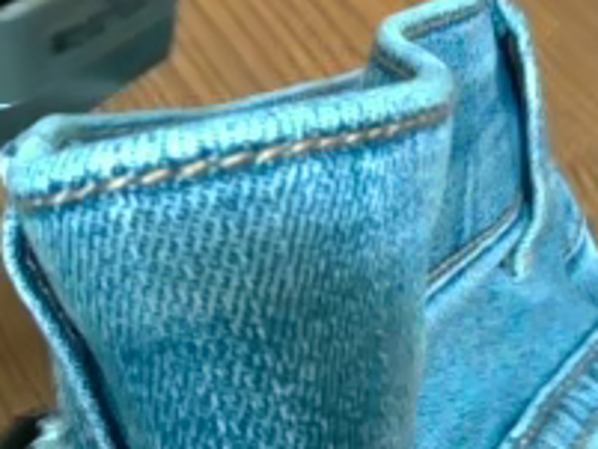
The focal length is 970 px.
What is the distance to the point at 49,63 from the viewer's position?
0.13 metres

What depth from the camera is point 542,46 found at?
1.111 ft

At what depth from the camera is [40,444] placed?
0.12m

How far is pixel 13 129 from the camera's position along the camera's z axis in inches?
5.16

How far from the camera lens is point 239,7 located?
13.28 inches

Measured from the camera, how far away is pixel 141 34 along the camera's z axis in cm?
14.4

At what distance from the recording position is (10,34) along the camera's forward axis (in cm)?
12.1

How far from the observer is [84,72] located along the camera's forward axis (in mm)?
137

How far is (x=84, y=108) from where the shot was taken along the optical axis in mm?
141
